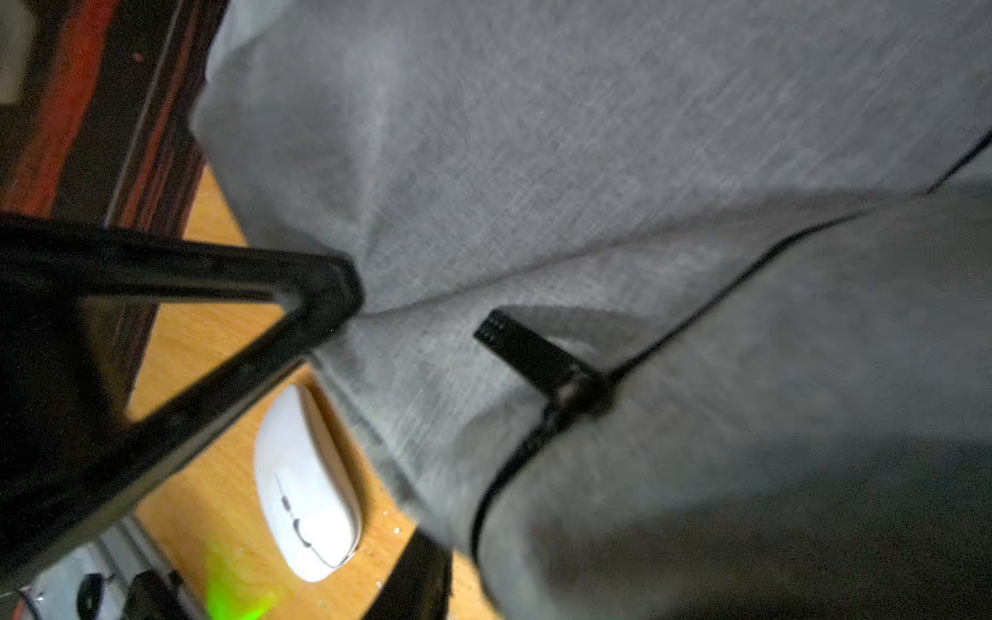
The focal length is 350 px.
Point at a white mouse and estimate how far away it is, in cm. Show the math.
Position in the image: (308, 498)
Edge pixels: (269, 410), (336, 568)
Span in the image = sqrt((336 - 269)**2 + (568 - 410)**2) = 172 px
Actual span ~ 10.1 cm
Distance from the camera = focal length * actual span / span in the image = 350 * 10.1 / 172 = 20.6 cm
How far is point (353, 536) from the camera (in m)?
0.19
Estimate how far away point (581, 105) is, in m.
0.09
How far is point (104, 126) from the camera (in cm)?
37.1
